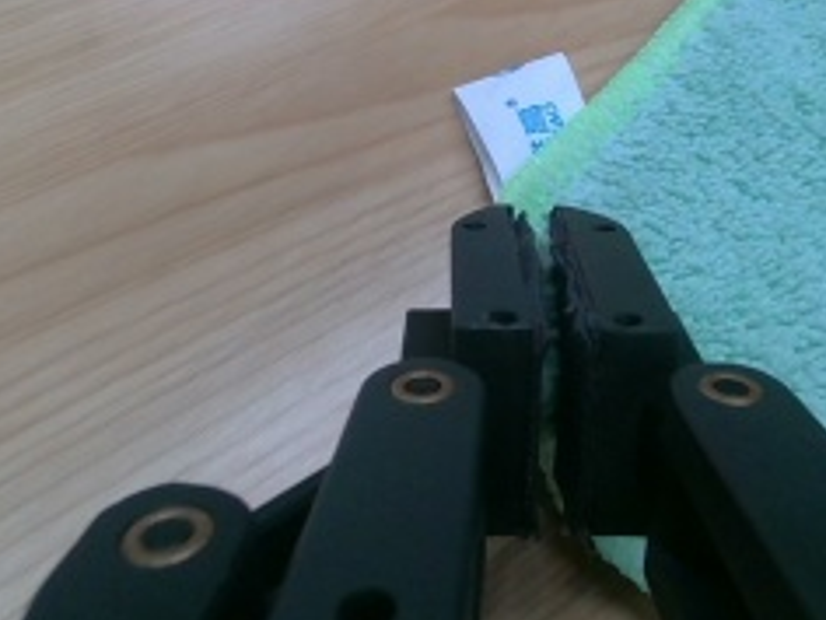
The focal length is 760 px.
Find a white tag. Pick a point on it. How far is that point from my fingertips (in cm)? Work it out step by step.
Where the fingertips would meet: pixel (551, 297), depth ≈ 11.2 cm
White tag: pixel (523, 103), depth ≈ 13.2 cm
Forward = object depth − fingertip depth = 13.2 − 11.2 = 2.0 cm
Right of the fingertips ≈ -0.3 cm
Down from the fingertips ≈ -3.3 cm
Total distance = √(forward² + right² + down²) = √(2.0² + (-0.3)² + (-3.3)²) = 3.9 cm
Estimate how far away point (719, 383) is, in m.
0.075
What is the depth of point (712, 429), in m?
0.068
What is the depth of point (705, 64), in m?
0.132
